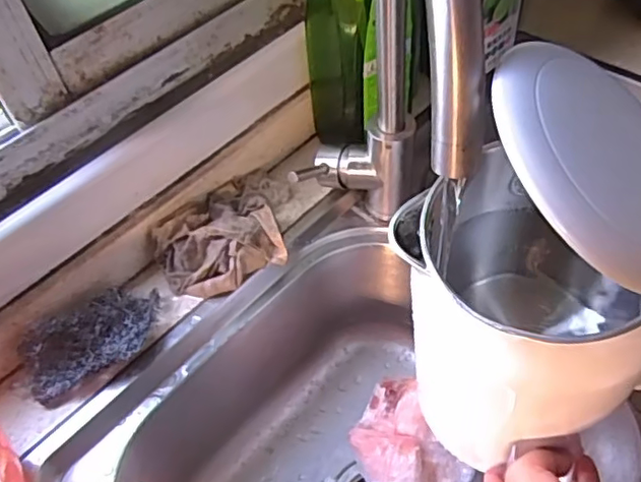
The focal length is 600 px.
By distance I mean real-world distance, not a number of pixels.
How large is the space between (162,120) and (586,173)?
1.319 feet

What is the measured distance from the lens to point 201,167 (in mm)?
571

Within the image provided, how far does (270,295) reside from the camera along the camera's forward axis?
0.570 m

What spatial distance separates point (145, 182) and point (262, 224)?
0.119 meters

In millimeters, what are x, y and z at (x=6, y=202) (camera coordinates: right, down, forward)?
(-249, -30, 472)

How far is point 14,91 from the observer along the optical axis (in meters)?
0.446

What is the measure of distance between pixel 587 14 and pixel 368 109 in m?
0.366

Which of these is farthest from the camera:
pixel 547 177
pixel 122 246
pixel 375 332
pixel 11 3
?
pixel 375 332

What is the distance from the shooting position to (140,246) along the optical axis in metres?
0.547

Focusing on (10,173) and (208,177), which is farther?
(208,177)

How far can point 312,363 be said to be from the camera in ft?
2.220

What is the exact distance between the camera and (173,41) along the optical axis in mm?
528

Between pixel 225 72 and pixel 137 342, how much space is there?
26.4 centimetres

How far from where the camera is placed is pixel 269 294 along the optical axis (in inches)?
22.43

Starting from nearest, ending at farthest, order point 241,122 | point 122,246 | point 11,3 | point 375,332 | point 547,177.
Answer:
point 547,177 < point 11,3 < point 122,246 < point 241,122 < point 375,332

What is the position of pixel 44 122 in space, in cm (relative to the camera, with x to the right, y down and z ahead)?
(-21.7, -9.3, 46.8)

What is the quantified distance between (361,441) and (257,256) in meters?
0.208

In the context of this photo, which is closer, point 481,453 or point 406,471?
point 481,453

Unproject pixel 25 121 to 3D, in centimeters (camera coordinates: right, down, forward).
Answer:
(-22.7, -9.2, 46.0)

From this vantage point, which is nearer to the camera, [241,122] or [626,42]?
[241,122]

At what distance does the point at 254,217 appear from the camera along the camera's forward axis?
546mm

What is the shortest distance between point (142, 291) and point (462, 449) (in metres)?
0.307

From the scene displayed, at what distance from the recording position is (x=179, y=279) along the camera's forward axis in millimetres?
543
